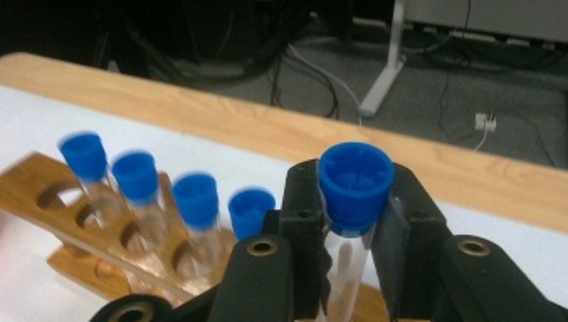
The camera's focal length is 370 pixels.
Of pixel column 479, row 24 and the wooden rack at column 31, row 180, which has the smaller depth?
wooden rack at column 31, row 180
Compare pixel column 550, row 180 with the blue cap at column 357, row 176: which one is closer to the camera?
blue cap at column 357, row 176
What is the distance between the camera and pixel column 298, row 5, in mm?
1909
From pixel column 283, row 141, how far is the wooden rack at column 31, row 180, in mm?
225
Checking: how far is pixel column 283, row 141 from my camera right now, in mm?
383
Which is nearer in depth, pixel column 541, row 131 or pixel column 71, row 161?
pixel column 71, row 161
